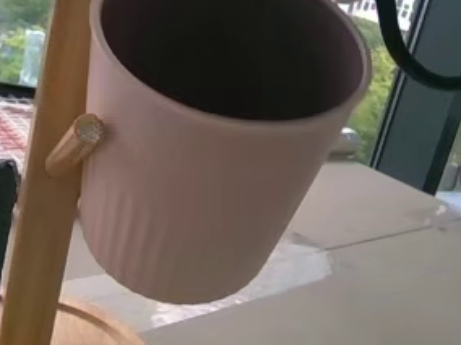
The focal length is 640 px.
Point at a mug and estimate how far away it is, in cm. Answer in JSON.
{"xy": [216, 123], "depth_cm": 14.4}
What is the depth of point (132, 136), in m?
0.158
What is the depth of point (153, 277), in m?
0.193
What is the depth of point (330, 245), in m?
0.500
